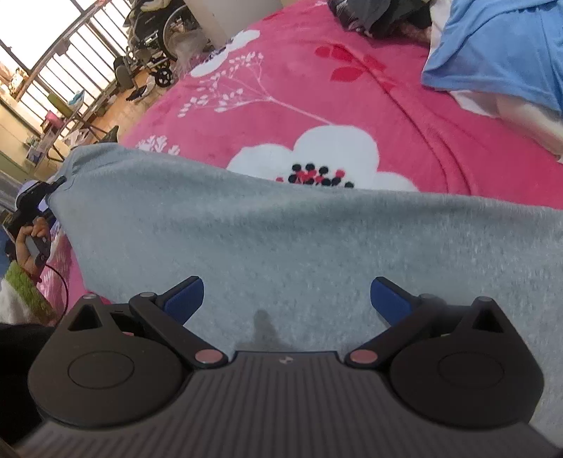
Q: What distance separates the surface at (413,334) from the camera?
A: That's 6 centimetres.
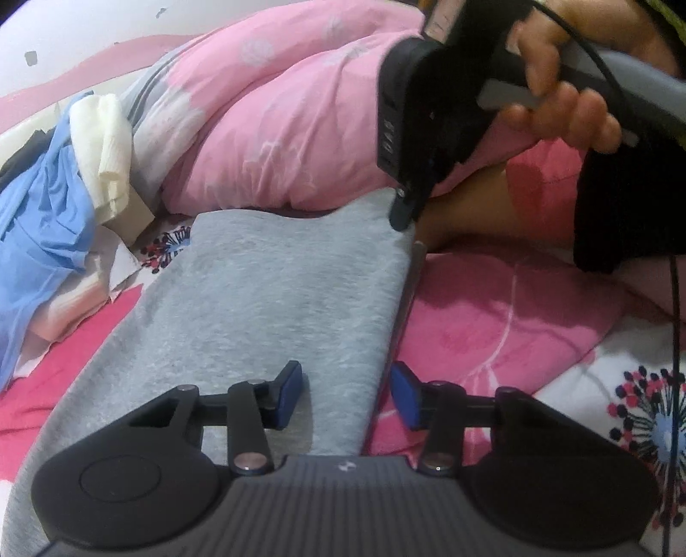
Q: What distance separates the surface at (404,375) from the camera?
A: That's 11 centimetres.
